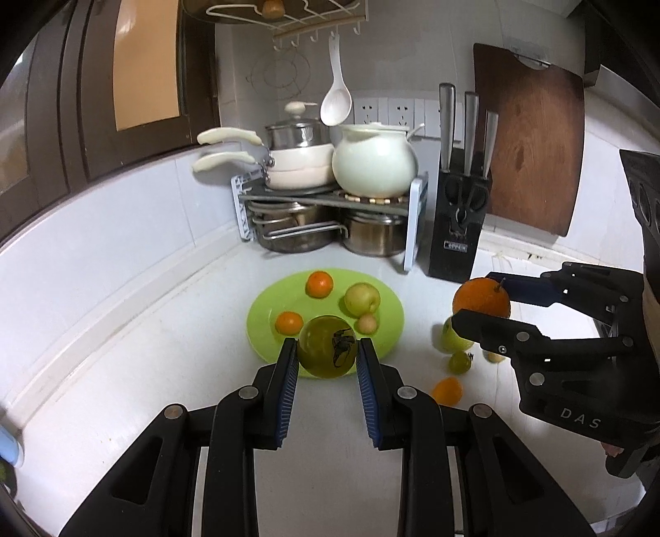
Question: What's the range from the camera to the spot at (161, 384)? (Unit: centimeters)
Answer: Around 26.6 cm.

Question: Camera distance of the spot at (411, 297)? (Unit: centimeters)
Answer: I'd say 40.0 cm.

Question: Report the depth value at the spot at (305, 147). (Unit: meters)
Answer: 0.450 m from the camera.

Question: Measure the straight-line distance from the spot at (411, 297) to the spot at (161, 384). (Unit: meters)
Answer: The distance is about 0.401 m.

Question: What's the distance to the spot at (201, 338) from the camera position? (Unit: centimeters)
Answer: Maybe 34.1 cm.

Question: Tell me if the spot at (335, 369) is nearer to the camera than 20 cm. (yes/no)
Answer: yes

